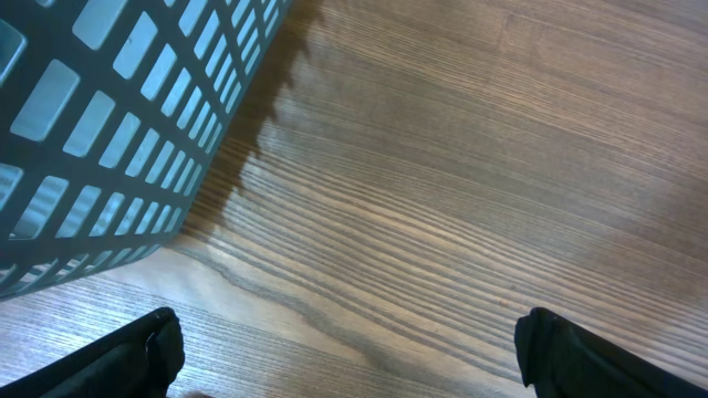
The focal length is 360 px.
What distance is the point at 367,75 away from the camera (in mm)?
345

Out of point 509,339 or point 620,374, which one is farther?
point 509,339

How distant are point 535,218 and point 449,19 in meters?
0.213

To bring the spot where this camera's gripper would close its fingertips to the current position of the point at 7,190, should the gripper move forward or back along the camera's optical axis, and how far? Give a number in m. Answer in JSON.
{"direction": "forward", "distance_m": 0.025}

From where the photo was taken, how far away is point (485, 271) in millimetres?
325

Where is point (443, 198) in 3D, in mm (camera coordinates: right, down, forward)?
(81, -1, 332)

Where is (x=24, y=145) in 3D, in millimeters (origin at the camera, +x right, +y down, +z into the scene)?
(-110, -18, 118)

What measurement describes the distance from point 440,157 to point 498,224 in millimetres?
82

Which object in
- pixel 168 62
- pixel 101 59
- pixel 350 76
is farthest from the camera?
pixel 350 76

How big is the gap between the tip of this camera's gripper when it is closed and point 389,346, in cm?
23.8

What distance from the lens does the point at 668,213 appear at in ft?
1.126

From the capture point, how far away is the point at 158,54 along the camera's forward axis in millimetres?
164

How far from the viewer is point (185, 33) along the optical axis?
0.178 metres

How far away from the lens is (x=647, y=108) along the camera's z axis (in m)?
0.357

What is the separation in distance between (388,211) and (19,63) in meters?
0.263

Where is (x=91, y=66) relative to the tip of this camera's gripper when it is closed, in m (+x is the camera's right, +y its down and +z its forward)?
(-0.095, -0.082, 0.034)

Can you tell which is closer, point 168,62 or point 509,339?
point 168,62

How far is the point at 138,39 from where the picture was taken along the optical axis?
0.483ft

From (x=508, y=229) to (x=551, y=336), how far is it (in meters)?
0.265

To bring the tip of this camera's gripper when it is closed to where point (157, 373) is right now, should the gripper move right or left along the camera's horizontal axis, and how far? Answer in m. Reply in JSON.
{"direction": "left", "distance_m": 0.046}

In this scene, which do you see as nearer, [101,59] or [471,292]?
[101,59]

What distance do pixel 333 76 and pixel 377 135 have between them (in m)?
0.071

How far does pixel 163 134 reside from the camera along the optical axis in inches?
8.06

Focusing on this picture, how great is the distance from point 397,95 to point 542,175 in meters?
0.158

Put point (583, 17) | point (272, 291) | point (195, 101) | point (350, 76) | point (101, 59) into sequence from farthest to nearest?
point (583, 17)
point (350, 76)
point (272, 291)
point (195, 101)
point (101, 59)

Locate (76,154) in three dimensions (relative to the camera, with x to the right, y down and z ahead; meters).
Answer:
(-0.112, -0.018, 0.143)

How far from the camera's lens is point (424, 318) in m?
0.316
